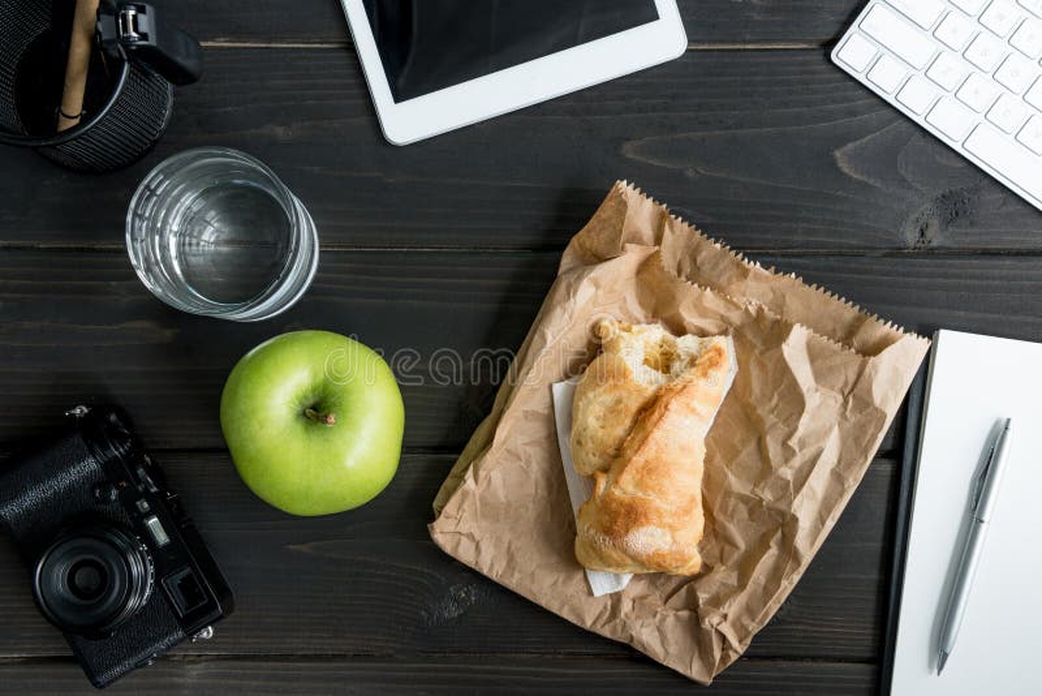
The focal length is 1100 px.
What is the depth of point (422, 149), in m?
0.571
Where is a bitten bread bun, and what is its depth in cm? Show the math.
Location: (646, 446)
Opposite edges: (631, 571), (659, 326)
Size in pixels = sqrt((659 - 631)**2 + (571 - 326)**2) = 247 px
True size ~ 12.0 cm
Depth = focal length * true size / size in pixels = 1100 * 12.0 / 247 = 53.4 cm
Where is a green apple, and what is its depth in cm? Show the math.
Location: (313, 422)
Opposite edges: (250, 351), (378, 493)
Size in pixels = sqrt((378 - 250)**2 + (493 - 351)**2) = 191 px
True size ~ 9.0 cm
Depth = focal length * true size / size in pixels = 1100 * 9.0 / 191 = 51.8 cm
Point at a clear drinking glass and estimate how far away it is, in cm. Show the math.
Location: (220, 236)
Opposite edges: (134, 194), (310, 280)
Size in pixels = sqrt((310 - 134)**2 + (280 - 194)**2) = 196 px
True size ~ 10.0 cm
Depth = focal length * true size / size in pixels = 1100 * 10.0 / 196 = 56.1 cm
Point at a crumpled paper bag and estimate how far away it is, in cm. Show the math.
Location: (750, 441)
Opposite edges: (520, 593), (825, 292)
Size in pixels = sqrt((825 - 520)**2 + (593 - 292)**2) = 429 px
True size ~ 21.5 cm
Depth = focal length * true size / size in pixels = 1100 * 21.5 / 429 = 55.1 cm
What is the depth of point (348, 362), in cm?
53.0
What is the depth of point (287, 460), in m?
0.515
